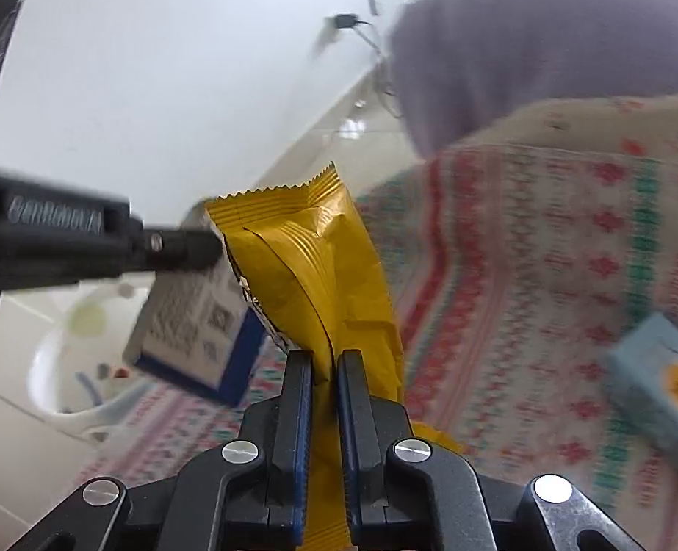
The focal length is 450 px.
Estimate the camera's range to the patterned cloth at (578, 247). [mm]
246 millimeters

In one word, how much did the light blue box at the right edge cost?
Unknown; the photo can't show its price.

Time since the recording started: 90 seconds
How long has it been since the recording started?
90 seconds

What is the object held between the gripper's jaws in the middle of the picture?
A yellow packet

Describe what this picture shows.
A black gripper holds up a shiny yellow packet above a patterned cloth, with a blue and white box behind it and a light blue box at the right edge.

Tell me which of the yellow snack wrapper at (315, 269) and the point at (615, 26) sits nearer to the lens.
the yellow snack wrapper

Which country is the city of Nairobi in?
Kenya

